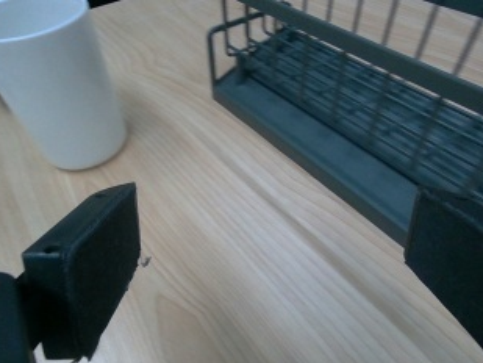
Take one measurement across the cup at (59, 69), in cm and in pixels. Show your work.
Actual size ≈ 7.0 cm
Opposite edges: (8, 107), (98, 42)
Apparent size = √((98 - 8)² + (107 - 42)²) = 111 px
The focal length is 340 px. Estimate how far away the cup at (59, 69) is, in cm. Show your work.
Depth = focal length × actual size / apparent size = 340 × 7.0 / 111 = 21.4 cm
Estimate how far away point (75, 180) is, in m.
0.247
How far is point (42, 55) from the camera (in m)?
0.186
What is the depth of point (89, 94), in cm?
21.8
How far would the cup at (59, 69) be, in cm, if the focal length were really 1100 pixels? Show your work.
Depth = focal length × actual size / apparent size = 1100 × 7.0 / 111 = 69.4 cm
